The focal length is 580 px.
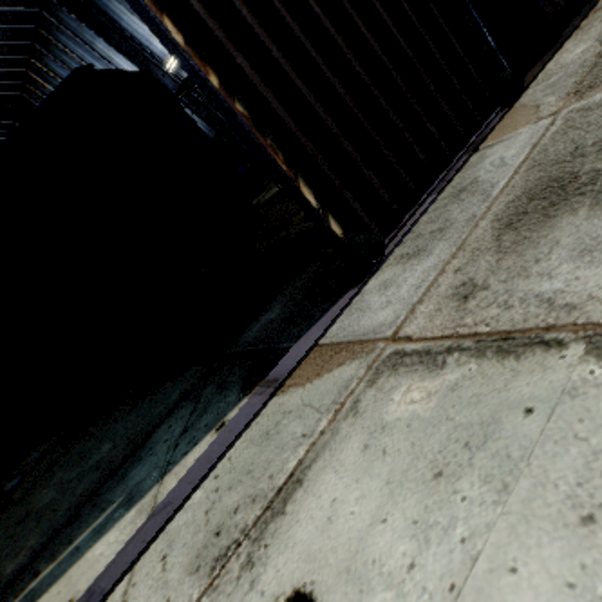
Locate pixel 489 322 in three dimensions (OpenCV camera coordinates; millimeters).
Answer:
(1520, 179, 4447)

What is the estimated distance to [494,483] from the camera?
10.2 feet

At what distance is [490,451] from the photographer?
3327 mm

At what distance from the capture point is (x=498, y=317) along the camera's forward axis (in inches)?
174

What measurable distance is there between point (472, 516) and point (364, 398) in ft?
6.48

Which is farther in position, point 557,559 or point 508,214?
point 508,214

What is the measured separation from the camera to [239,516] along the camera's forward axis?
4937 millimetres

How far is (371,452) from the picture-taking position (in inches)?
167

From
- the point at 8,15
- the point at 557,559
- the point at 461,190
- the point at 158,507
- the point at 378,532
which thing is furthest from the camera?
the point at 8,15

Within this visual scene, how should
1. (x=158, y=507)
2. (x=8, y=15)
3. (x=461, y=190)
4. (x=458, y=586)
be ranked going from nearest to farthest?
(x=458, y=586) < (x=158, y=507) < (x=461, y=190) < (x=8, y=15)

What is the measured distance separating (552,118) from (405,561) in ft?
20.2

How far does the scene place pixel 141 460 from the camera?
8005 millimetres

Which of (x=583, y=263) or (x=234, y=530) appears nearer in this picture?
(x=583, y=263)

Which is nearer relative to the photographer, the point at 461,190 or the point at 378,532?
the point at 378,532

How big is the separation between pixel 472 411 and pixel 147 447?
5.68 meters

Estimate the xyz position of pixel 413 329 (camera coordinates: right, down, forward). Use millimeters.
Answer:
(1074, 277, 5304)

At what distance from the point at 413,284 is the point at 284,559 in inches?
125

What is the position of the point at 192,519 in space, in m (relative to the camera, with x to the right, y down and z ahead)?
(-0.95, 2.03, 5.52)

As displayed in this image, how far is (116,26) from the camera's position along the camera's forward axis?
24.1 m

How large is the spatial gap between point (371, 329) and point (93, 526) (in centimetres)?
418

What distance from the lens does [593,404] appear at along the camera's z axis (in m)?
3.09

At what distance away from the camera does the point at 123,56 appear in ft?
83.8

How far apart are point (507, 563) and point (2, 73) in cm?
3402
